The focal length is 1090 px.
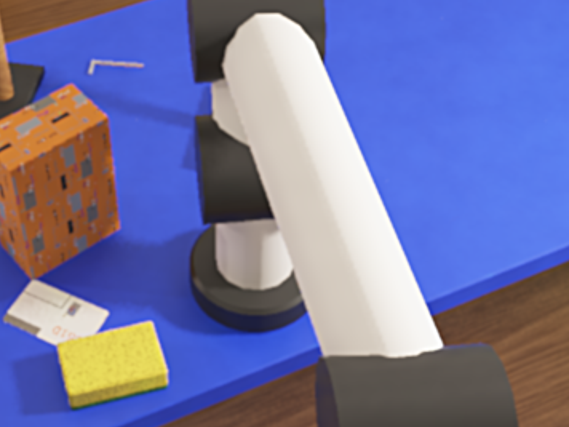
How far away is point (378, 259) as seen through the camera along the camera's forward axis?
2.339 ft

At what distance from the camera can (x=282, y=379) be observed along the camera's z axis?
173.9 centimetres

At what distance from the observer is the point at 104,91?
1.219 metres

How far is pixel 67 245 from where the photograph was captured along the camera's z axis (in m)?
1.043

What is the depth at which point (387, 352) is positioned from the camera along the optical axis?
0.674 metres

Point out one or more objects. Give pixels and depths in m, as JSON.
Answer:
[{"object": "box", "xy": [50, 179], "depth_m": 0.966}, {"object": "card", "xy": [53, 314], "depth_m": 1.012}]

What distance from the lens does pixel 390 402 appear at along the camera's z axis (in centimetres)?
64.2

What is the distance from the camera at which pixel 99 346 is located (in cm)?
95.9
